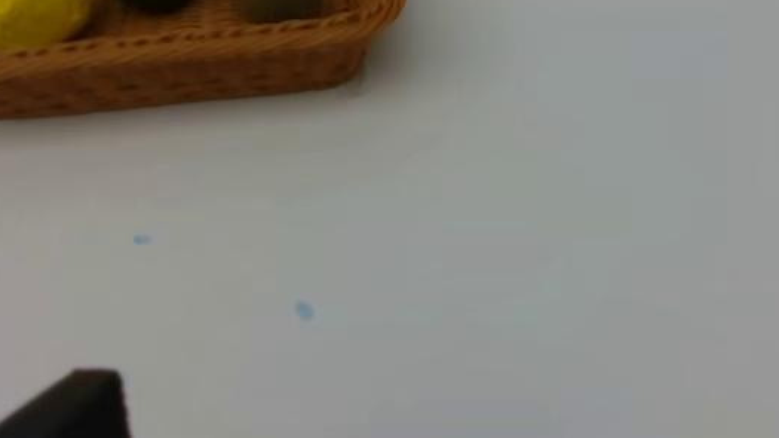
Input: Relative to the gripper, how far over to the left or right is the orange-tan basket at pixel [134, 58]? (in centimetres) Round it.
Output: Lining my fingers up with the orange-tan basket at pixel [134, 58] takes a sideways move of 17 cm to the left.
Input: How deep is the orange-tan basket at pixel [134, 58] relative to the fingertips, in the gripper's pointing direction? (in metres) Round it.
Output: The axial distance from the jaws to the orange-tan basket at pixel [134, 58] is 0.37 m.
